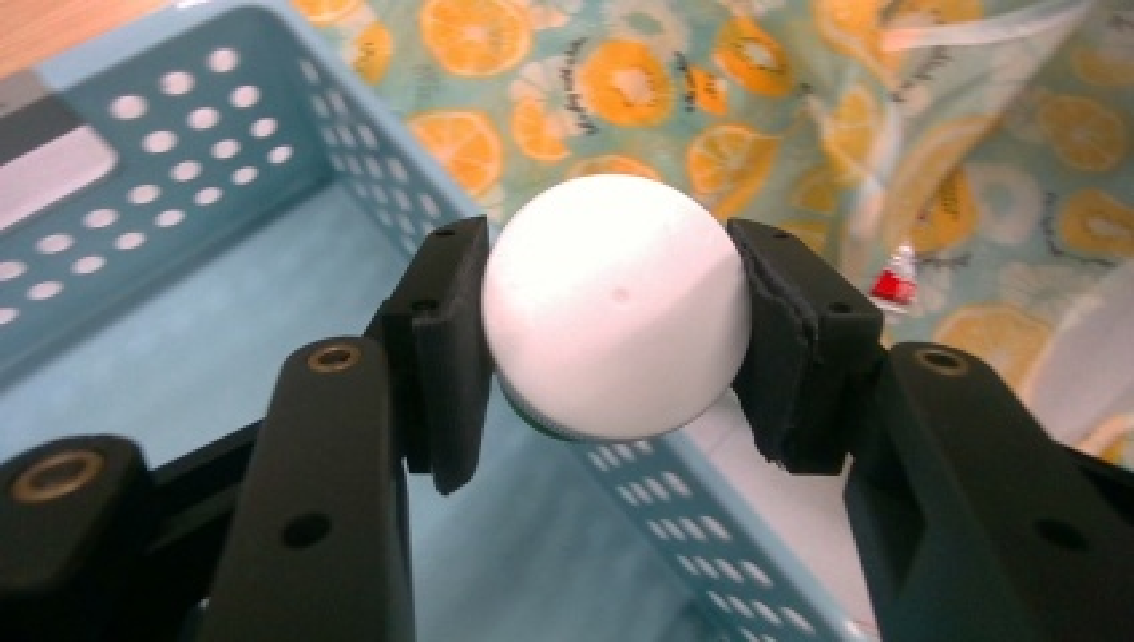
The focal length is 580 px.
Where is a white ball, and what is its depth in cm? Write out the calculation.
Location: (616, 287)
Edges: (484, 326), (744, 288)
Span in the image = √((744 − 484)² + (326 − 288)²) = 263 px
Physical span ≈ 3.6 cm
Distance = focal length × physical span / span in the image = 580 × 3.6 / 263 = 7.9 cm
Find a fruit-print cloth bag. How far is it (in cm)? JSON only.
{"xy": [902, 127], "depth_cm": 17.3}
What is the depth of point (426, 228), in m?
0.185
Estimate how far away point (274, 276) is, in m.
0.224
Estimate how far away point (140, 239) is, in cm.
20.3
